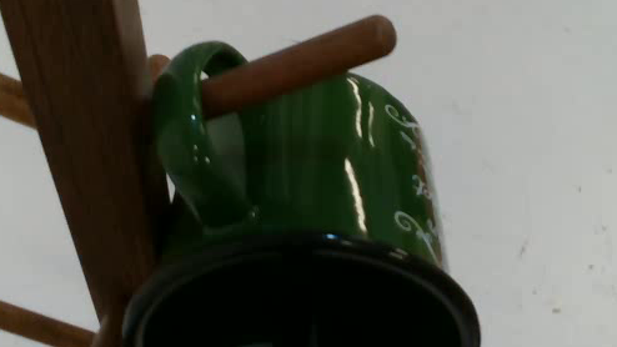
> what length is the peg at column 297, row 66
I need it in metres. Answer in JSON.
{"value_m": 0.045}
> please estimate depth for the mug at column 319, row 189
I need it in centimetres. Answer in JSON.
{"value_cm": 17.8}
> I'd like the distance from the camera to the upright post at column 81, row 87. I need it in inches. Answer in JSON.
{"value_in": 6.2}
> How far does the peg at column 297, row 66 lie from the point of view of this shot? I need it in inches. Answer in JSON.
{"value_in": 6.3}
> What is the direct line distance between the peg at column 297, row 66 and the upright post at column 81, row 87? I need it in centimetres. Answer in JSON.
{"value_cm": 4.5}
